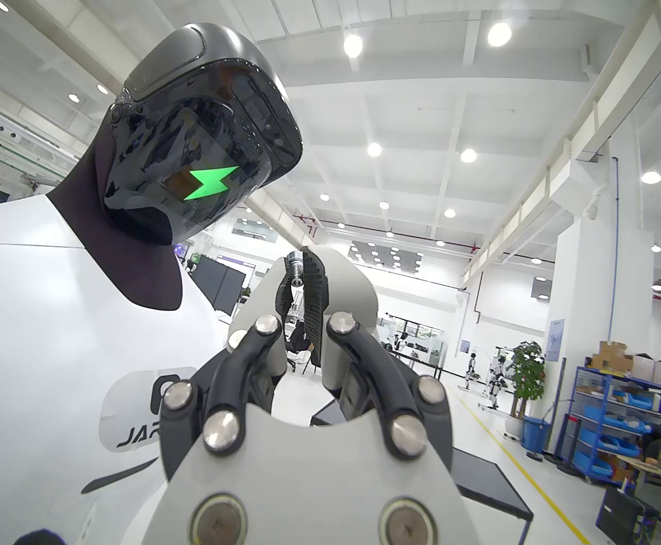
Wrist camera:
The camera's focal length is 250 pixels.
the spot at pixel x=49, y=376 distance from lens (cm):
15.3
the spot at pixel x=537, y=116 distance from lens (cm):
299.0
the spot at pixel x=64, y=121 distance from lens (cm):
432.5
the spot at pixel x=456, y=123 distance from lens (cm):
345.7
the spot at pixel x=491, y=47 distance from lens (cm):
252.3
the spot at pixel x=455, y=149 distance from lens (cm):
389.6
